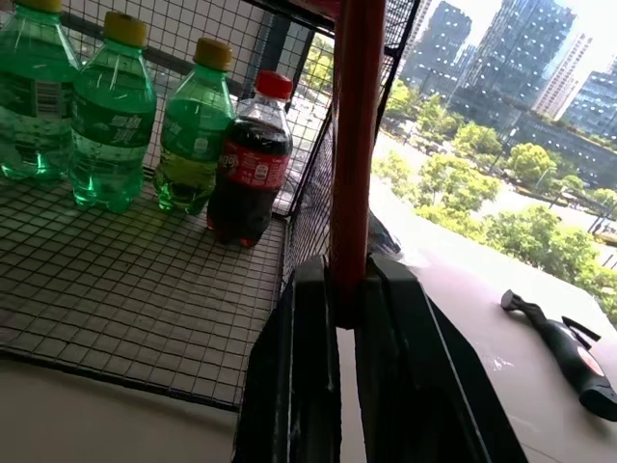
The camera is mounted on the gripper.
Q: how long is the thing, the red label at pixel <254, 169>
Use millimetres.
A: 57
